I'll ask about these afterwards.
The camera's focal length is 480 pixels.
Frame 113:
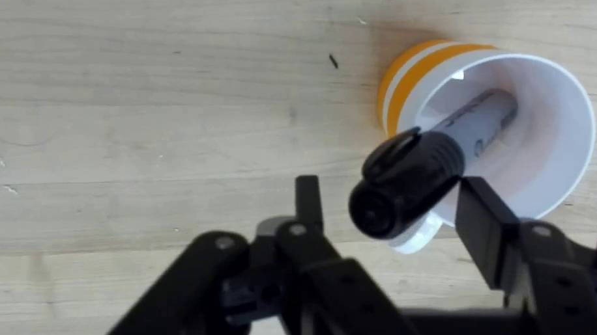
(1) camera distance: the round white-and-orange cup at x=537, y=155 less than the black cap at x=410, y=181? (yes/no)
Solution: No
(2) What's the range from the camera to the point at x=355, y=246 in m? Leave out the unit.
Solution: 0.287
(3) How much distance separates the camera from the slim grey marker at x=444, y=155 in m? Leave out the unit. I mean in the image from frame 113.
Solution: 0.181
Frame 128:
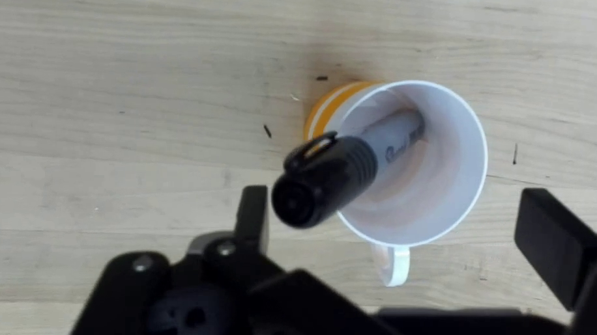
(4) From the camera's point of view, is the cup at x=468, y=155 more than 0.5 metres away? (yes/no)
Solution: No
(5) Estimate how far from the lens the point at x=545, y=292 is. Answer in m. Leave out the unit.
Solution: 0.325
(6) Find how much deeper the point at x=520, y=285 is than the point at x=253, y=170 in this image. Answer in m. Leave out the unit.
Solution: 0.043
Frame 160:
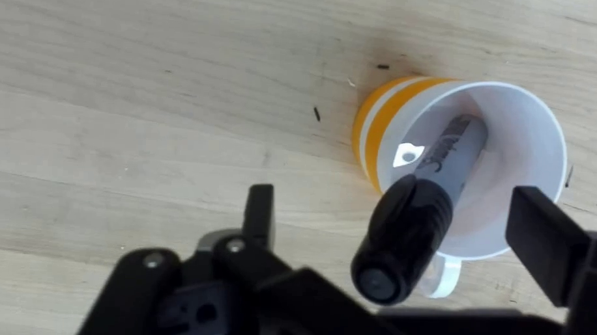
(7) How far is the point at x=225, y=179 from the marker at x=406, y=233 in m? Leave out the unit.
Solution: 0.136
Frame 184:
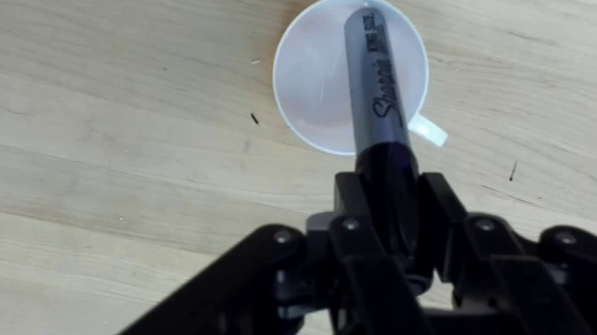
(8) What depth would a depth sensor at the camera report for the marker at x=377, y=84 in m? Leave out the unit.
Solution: 0.193
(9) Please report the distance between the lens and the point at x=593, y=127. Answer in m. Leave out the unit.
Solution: 0.323
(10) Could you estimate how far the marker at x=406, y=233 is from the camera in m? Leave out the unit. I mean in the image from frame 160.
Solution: 0.145
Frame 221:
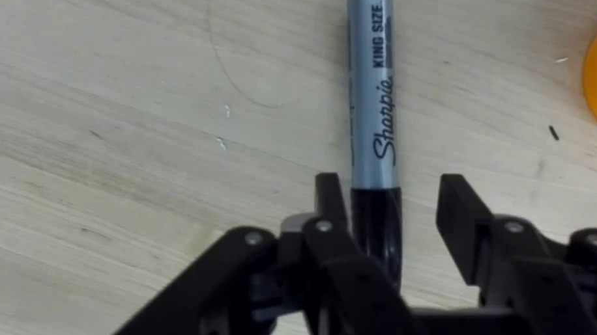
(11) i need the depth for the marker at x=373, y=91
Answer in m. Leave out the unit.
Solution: 0.211
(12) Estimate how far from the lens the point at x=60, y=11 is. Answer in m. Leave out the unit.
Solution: 0.230
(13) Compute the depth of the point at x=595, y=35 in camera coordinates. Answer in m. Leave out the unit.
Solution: 0.225
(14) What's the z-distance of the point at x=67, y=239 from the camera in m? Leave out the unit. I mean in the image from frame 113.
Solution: 0.267
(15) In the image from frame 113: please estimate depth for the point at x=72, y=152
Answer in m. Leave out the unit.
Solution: 0.251
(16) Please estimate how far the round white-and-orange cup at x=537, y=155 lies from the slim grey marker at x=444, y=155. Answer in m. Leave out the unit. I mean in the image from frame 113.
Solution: 0.066
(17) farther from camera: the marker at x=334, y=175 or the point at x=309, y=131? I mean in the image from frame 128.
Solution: point at x=309, y=131
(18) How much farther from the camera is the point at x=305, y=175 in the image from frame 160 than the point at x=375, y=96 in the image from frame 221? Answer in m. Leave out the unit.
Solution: 0.054
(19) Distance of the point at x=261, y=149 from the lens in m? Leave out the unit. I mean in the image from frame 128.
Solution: 0.276
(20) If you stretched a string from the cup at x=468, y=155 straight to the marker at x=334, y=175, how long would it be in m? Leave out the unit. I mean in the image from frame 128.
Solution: 0.078
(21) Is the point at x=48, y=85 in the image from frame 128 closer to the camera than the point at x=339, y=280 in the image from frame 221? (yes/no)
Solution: No
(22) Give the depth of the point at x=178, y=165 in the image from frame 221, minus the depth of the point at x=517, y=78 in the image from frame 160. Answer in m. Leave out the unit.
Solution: -0.035
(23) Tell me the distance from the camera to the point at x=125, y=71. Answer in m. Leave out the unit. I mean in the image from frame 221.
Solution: 0.230
